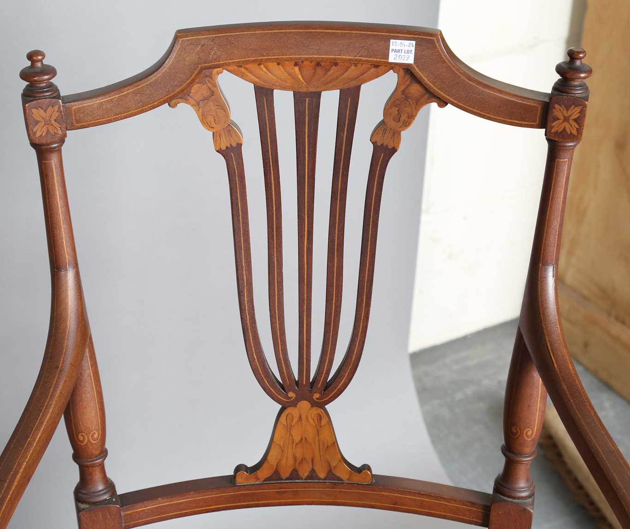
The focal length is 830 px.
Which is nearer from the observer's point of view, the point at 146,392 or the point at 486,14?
the point at 146,392

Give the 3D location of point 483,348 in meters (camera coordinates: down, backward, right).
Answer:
(0.21, -2.04, 0.41)

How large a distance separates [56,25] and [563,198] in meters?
0.69

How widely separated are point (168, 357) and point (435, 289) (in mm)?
781

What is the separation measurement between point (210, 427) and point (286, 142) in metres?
0.52

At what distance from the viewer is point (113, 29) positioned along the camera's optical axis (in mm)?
1123

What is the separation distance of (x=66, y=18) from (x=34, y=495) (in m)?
0.75

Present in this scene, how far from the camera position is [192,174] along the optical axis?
1.28m

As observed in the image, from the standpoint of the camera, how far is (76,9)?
3.58 ft

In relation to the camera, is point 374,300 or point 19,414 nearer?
point 19,414

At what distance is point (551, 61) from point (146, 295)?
1.05 metres

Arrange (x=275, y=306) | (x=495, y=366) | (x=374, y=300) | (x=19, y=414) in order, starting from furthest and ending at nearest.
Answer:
(x=495, y=366) > (x=374, y=300) > (x=19, y=414) > (x=275, y=306)

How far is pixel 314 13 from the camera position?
4.12 feet

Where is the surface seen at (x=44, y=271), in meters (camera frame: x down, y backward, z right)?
(0.01, -1.23, -0.40)

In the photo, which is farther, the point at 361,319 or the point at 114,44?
the point at 114,44

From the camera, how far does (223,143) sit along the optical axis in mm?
770

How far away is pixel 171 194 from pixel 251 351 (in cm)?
50

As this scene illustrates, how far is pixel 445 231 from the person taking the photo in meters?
1.89

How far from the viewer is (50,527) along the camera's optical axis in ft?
4.40

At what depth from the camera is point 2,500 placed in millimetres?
690

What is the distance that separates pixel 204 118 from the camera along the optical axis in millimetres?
761

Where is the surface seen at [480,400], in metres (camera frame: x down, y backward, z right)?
(0.30, -1.85, 0.37)

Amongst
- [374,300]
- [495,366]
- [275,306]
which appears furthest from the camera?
[495,366]
